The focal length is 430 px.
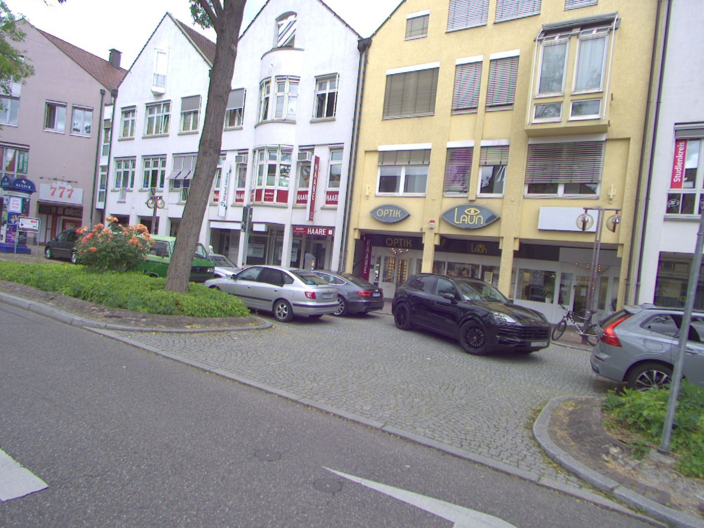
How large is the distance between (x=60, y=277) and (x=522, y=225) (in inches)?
580

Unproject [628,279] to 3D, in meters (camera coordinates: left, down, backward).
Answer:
(-9.19, 0.51, -14.29)

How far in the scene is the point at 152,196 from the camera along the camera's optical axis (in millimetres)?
30022

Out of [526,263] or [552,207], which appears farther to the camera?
[526,263]

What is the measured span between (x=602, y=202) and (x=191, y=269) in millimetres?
13636

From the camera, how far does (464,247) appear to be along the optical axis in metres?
19.9

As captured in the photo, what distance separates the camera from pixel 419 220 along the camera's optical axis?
61.2ft

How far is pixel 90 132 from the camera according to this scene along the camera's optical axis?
3405cm

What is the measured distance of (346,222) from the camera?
67.0 ft

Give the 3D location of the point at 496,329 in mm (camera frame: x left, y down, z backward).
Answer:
(-3174, 1389, -9430)

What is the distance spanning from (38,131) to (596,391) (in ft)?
131

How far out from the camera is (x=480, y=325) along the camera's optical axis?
996cm

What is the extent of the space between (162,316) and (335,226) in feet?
43.2

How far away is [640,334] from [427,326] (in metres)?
5.13

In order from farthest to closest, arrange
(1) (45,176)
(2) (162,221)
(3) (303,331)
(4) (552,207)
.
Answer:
(1) (45,176), (2) (162,221), (4) (552,207), (3) (303,331)

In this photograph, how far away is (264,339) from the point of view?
8.66 metres

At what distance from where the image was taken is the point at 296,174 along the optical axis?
22.3 m

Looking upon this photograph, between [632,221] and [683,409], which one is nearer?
[683,409]

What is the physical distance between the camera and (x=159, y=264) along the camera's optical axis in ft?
44.9

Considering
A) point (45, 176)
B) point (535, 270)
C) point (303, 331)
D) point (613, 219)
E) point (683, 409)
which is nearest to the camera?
point (683, 409)

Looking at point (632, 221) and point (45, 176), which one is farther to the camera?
point (45, 176)

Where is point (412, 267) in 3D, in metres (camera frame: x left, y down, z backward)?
(-3.03, 0.19, -21.86)

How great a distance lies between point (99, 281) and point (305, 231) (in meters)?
12.8
